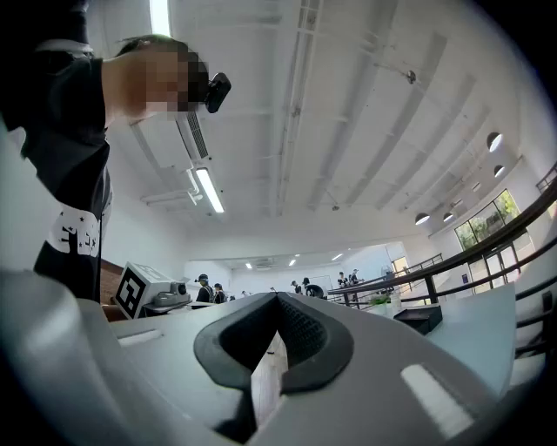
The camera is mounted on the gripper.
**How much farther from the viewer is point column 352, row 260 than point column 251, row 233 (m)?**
~1.27 m

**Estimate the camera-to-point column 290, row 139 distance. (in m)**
~2.11 m

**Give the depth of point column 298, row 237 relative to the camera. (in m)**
~3.90 m

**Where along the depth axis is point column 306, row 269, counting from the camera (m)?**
~5.59 m

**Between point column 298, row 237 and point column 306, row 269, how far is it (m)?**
~2.40 m

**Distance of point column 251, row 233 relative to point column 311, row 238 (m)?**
~1.81 m

